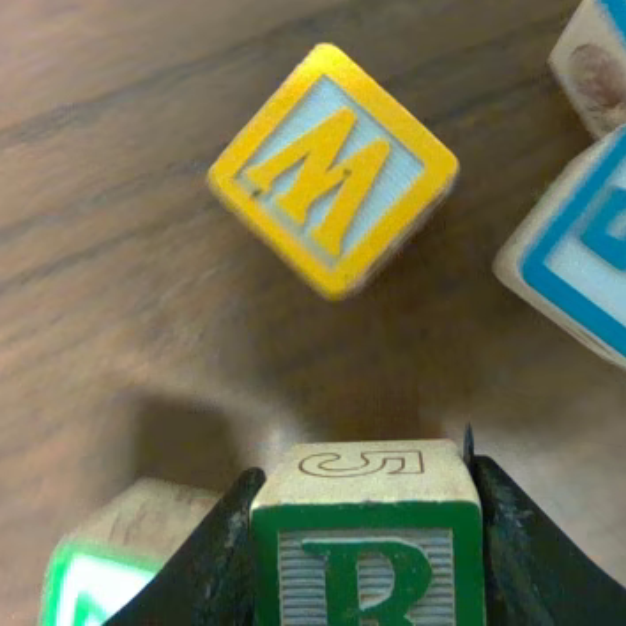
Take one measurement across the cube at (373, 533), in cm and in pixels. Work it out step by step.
True size ≈ 3.1 cm
Edges: (251, 533), (481, 533)
Size in the image = 481 - 251 = 230 px
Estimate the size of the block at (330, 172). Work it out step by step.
True size ≈ 3.1 cm
Edges: (261, 108), (404, 240)
Size in the image = √((404 - 261)² + (240 - 108)²) = 195 px
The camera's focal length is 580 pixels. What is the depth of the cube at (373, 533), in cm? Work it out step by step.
Distance from the camera = focal length × true size / size in the image = 580 × 3.1 / 230 = 7.8 cm
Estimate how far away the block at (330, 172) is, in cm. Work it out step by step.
Distance from the camera = focal length × true size / size in the image = 580 × 3.1 / 195 = 9.2 cm
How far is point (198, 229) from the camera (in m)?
0.13
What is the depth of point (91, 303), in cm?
13.1
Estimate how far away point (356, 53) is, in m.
0.12
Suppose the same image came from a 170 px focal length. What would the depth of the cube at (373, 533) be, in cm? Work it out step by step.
Distance from the camera = focal length × true size / size in the image = 170 × 3.1 / 230 = 2.3 cm
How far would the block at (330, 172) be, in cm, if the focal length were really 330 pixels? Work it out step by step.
Distance from the camera = focal length × true size / size in the image = 330 × 3.1 / 195 = 5.2 cm
